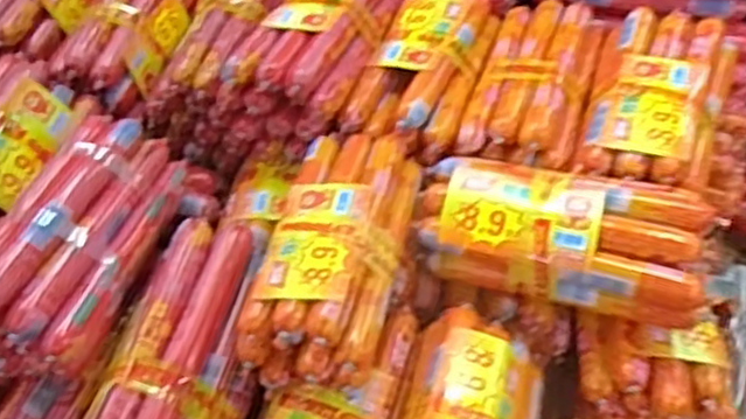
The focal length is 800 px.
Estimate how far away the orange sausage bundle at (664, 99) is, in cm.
52.7
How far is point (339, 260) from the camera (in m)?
0.442
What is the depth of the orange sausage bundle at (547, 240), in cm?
46.4
